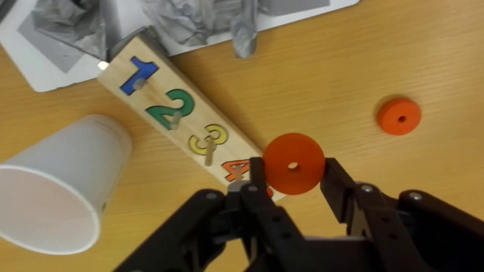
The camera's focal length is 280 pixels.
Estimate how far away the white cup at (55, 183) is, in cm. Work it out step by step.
Actual size ≈ 11.4 cm
Edges: (31, 250), (80, 119)
Apparent size = √((80 - 31)² + (250 - 119)²) = 140 px
Distance = focal length · actual size / apparent size = 280 · 11.4 / 140 = 22.8 cm
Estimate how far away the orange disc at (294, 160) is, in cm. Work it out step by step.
Actual size ≈ 3.6 cm
Edges: (290, 133), (299, 194)
Apparent size = √((299 - 290)² + (194 - 133)²) = 62 px
Distance = focal length · actual size / apparent size = 280 · 3.6 / 62 = 16.3 cm
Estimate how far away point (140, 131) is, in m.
0.287
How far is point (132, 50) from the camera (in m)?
0.218
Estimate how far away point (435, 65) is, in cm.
23.7
